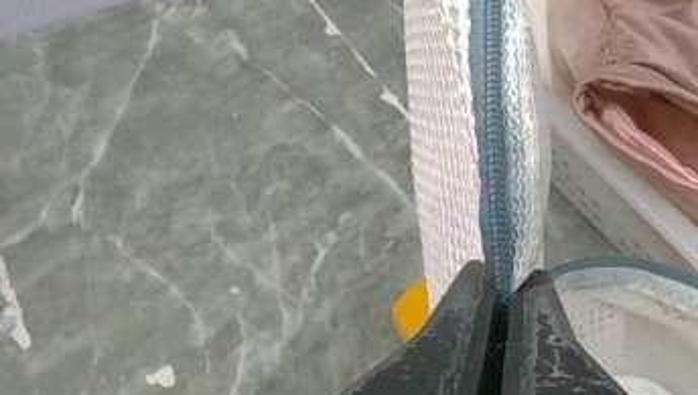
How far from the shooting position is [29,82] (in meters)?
0.564

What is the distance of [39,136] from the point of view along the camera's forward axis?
0.534m

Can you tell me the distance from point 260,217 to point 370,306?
8.2 cm

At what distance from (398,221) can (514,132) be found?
33.9 cm

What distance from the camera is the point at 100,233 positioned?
485 mm

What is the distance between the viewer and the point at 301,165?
0.506 meters

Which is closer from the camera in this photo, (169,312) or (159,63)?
(169,312)

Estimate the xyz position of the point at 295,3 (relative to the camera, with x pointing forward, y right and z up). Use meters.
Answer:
(0.598, -0.032, 0.128)

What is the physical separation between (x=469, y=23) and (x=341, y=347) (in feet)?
1.009

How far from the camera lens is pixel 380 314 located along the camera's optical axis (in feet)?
1.435

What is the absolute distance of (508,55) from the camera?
13.6cm

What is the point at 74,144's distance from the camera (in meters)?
0.527

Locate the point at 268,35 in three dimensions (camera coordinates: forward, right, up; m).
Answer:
(0.577, -0.047, 0.103)

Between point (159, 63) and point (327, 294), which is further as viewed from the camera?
point (159, 63)

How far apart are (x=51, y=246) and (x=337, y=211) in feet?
0.464

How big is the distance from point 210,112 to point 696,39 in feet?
0.936

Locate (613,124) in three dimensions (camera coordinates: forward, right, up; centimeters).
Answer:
(33.9, 10.6, 2.9)

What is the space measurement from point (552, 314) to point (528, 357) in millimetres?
16

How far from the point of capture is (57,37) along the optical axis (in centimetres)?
58.8

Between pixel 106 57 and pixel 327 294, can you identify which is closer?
pixel 327 294

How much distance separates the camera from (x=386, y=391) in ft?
0.305
